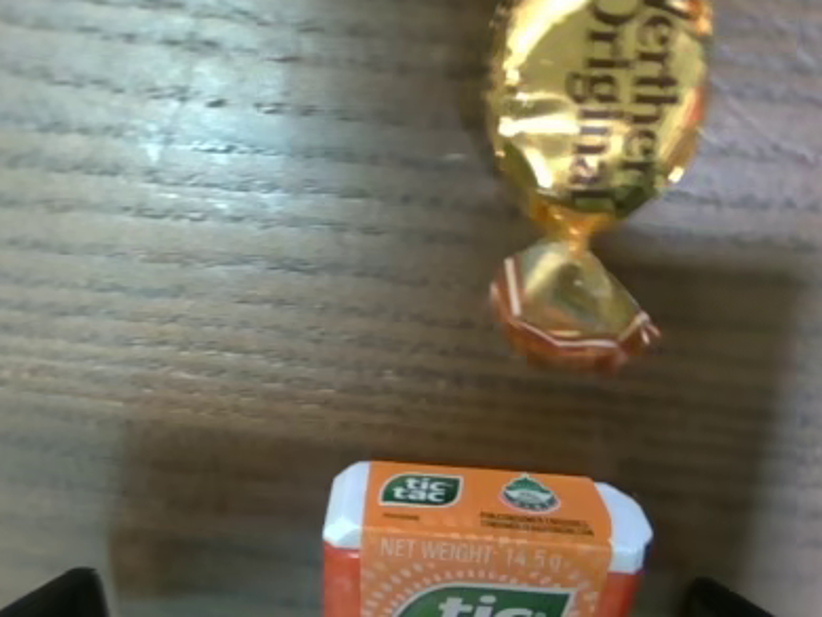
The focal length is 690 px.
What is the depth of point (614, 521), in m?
0.084
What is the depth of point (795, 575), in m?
0.096
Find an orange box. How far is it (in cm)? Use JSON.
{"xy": [481, 586], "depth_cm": 8.2}
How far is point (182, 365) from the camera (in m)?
0.086
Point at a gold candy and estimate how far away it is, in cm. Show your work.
Location: (586, 100)
Edges: (502, 176), (681, 176)
Apparent span = 681 - 502 = 179 px
Actual span ≈ 1.8 cm
Depth = focal length × actual span / apparent span = 690 × 1.8 / 179 = 6.9 cm
